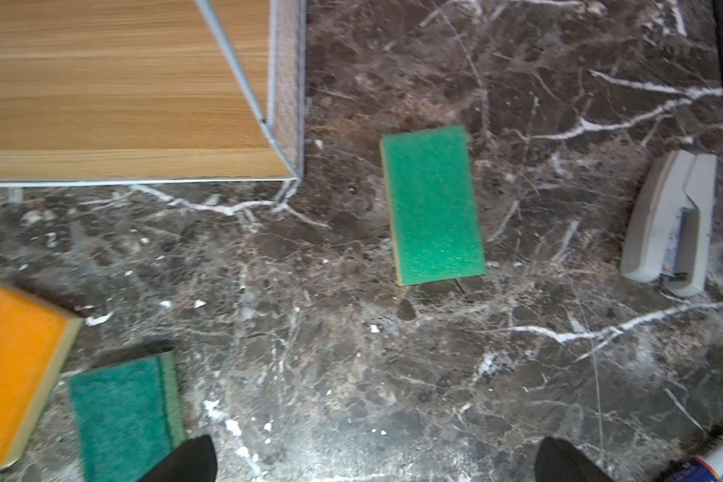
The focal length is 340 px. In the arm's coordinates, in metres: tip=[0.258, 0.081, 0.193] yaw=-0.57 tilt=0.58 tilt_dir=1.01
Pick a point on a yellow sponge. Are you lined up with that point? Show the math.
Yellow sponge: pixel (16, 338)
Going straight down, the gripper lands at: (375, 358)
Error right in the image: about -0.283 m
Error up in the image: about 0.016 m
Image right, in the arm's axes = (cos(yaw), sin(yaw)) = (cos(-0.57), sin(-0.57)) = (0.842, -0.540)
Image up, in the arm's axes = (-sin(yaw), cos(yaw)) = (0.540, 0.842)
Move = error right * image right + error up * image up = -0.283 * (0.842, -0.540) + 0.016 * (0.540, 0.842) = (-0.230, 0.166) m
New position = tip + move = (0.258, 0.081) + (-0.230, 0.166) = (0.028, 0.247) m
Length of the move = sqrt((-0.230)^2 + 0.166^2) = 0.284 m
Lined up (within 0.02 m)? 0.284 >= 0.02, so no
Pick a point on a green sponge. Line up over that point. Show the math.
Green sponge: pixel (432, 203)
Going straight down, the gripper lands at: (375, 358)
Error right in the image: about 0.046 m
Error up in the image: about 0.119 m
Image right, in the arm's axes = (cos(yaw), sin(yaw)) = (cos(-0.57), sin(-0.57)) = (0.842, -0.540)
Image up, in the arm's axes = (-sin(yaw), cos(yaw)) = (0.540, 0.842)
Move = error right * image right + error up * image up = 0.046 * (0.842, -0.540) + 0.119 * (0.540, 0.842) = (0.103, 0.075) m
New position = tip + move = (0.258, 0.081) + (0.103, 0.075) = (0.361, 0.156) m
Length of the move = sqrt(0.103^2 + 0.075^2) = 0.127 m
Lined up before moving (within 0.02 m)? 0.127 >= 0.02, so no
